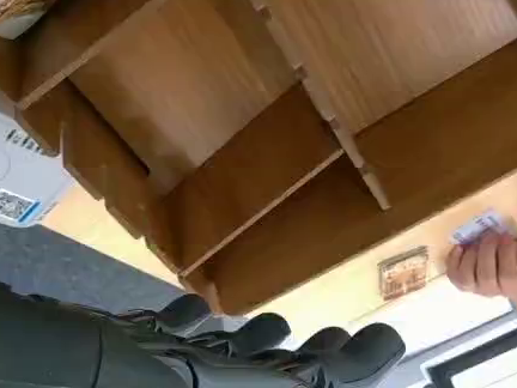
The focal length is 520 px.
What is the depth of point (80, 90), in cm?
24.7
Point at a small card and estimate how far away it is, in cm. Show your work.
Location: (488, 220)
Opposite edges: (451, 235), (502, 219)
Size in pixels = sqrt((502 - 451)^2 + (235 - 219)^2) = 53 px
Physical size: about 5.7 cm
Depth = focal length * physical size / size in pixels = 520 * 5.7 / 53 = 55.9 cm
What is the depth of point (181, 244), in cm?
25.2
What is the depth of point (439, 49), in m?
0.25
